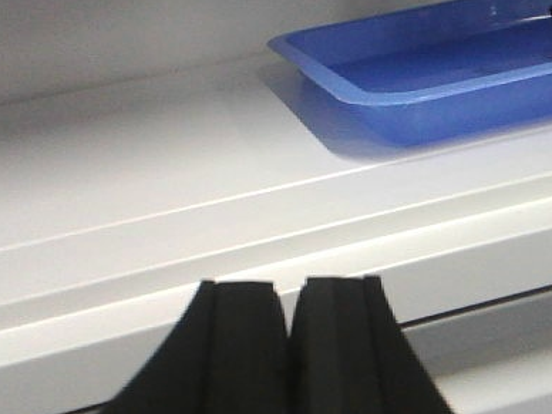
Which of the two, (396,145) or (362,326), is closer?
(362,326)

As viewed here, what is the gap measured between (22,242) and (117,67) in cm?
36.2

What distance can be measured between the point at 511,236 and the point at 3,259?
204 mm

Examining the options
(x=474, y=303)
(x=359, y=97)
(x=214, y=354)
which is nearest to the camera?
(x=214, y=354)

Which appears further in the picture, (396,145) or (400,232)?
(396,145)

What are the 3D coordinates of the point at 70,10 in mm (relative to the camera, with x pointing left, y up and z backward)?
(183, 175, -619)

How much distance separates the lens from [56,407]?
246mm

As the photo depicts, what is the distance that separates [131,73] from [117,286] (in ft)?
1.388

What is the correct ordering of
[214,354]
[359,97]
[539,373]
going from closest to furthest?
[214,354]
[539,373]
[359,97]

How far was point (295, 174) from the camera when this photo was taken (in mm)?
337

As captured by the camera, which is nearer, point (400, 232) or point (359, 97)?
point (400, 232)

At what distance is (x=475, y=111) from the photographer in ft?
1.084

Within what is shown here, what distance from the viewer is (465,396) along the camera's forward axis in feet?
0.938

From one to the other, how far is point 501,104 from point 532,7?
0.287m

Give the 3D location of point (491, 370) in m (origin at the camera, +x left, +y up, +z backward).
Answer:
(-0.087, -0.065, -0.289)

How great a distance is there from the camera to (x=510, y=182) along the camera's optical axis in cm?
28.2

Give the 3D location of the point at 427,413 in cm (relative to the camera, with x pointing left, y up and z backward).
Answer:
(-1.7, -2.3, -8.2)

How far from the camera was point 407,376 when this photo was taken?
0.291ft

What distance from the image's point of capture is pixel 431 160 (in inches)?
12.81

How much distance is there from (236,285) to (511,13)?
52.6cm

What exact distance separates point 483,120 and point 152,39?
0.389 metres

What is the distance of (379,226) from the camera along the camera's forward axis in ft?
0.900

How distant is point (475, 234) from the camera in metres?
0.266
